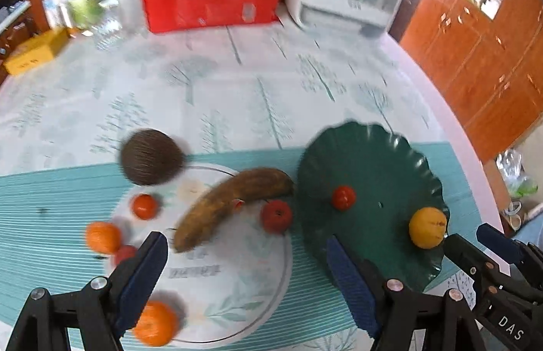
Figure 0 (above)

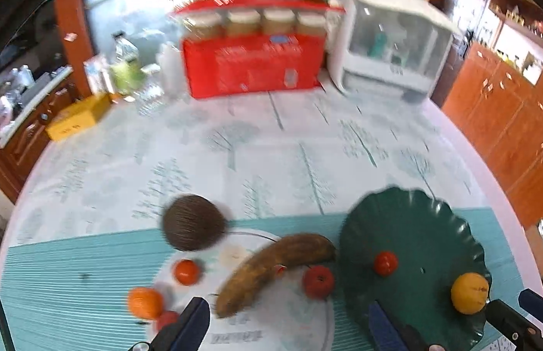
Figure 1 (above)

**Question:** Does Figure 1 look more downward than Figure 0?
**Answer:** no

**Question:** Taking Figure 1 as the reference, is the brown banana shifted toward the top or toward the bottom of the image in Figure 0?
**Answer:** toward the top

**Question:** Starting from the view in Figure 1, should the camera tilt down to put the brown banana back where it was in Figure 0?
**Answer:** yes

